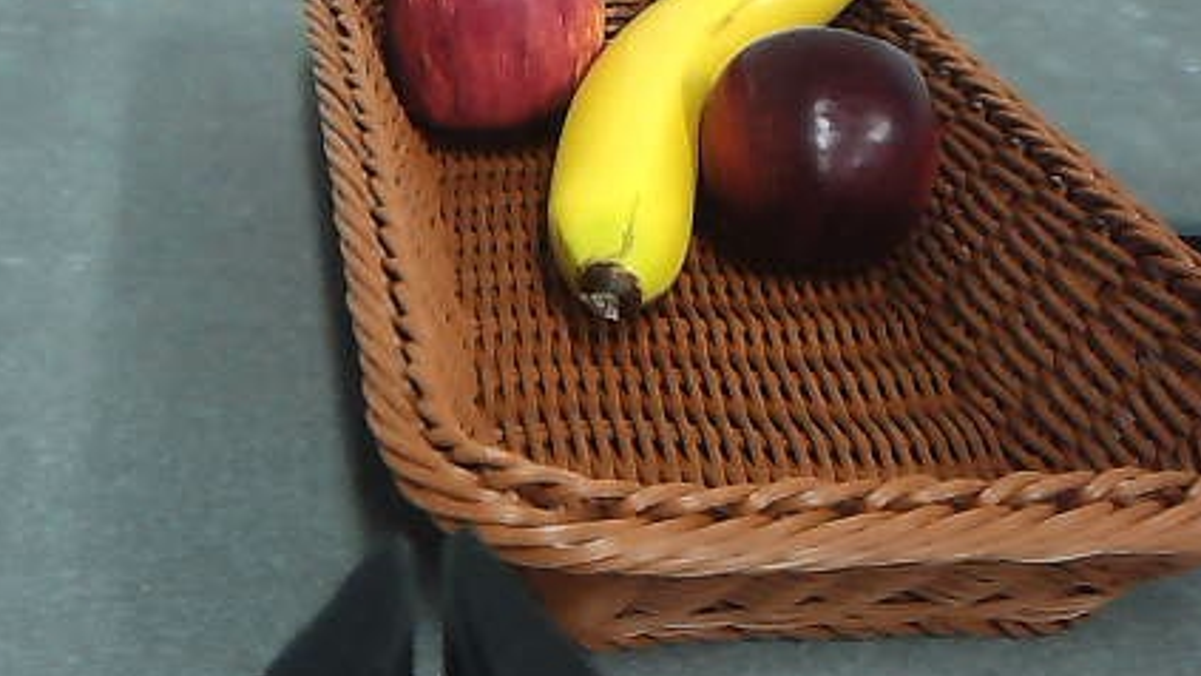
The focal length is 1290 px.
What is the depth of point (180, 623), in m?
0.26
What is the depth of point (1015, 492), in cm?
22.0
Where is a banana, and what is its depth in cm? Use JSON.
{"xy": [626, 160], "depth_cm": 33.7}
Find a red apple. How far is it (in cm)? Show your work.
Position in the image: (495, 32)
Edges: (390, 14), (603, 14)
Apparent span = 603 - 390 = 213 px
Actual span ≈ 6.5 cm
Distance = focal length * actual span / apparent span = 1290 * 6.5 / 213 = 39.4 cm
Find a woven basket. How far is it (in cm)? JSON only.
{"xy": [1029, 416], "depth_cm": 31.1}
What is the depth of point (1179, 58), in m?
0.57
